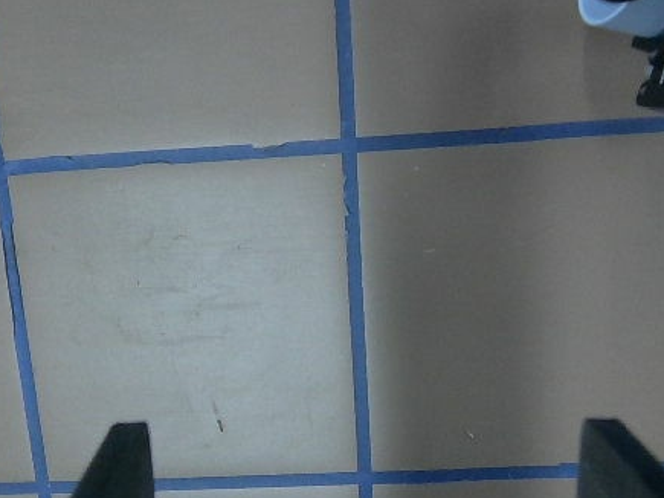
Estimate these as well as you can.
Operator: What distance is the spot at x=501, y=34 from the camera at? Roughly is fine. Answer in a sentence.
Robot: The camera is 0.46 meters from the spot at x=501, y=34.
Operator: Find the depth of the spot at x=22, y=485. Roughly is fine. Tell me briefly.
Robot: Close to 0.53 meters.
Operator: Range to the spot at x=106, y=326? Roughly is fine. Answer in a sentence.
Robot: I'd say 0.50 meters.
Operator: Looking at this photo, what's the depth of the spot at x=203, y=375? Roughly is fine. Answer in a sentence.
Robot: I'd estimate 0.51 meters.
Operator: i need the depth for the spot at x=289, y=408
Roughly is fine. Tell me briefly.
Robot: 0.51 meters or so.
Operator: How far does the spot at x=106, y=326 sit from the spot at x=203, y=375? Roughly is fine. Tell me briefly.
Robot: Just about 0.08 meters.
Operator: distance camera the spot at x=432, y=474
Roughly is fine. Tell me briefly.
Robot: 0.51 meters from the camera.
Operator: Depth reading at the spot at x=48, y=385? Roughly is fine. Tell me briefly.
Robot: Looks like 0.51 meters.
